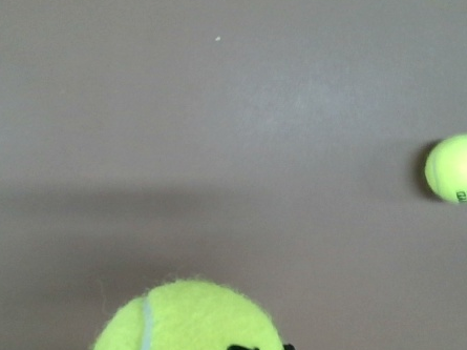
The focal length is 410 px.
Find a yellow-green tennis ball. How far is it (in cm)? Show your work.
Location: (465, 168)
Opposite edges: (465, 134), (465, 202)
Size in the image = 202 − 134 = 68 px
Real size ≈ 6.5 cm
Distance = focal length × real size ÷ size in the image = 410 × 6.5 ÷ 68 = 39.2 cm
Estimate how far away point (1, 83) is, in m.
0.42
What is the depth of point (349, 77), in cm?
41.2
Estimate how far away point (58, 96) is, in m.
0.42
